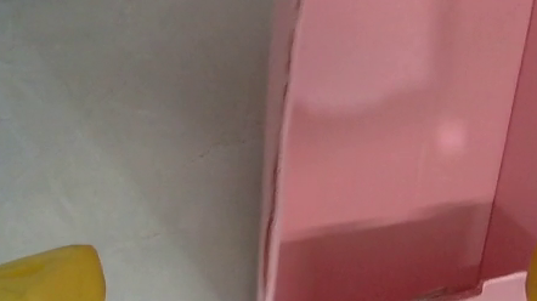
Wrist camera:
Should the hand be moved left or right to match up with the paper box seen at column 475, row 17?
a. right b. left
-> a
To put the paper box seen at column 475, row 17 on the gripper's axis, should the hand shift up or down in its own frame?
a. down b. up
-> b
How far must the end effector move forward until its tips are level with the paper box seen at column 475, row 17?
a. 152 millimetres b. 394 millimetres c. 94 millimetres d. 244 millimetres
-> c
